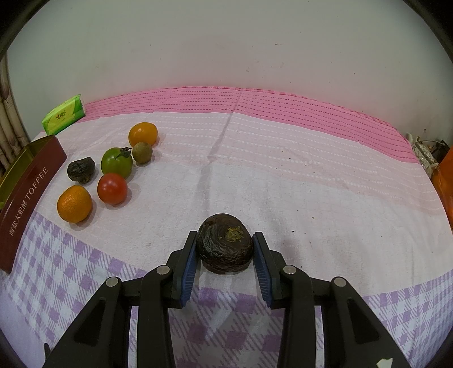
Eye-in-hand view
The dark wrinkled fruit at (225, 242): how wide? 3.5 cm
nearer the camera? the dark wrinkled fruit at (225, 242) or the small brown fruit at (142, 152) the dark wrinkled fruit
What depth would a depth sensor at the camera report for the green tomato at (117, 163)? 14.6 cm
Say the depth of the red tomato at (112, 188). 13.1 cm
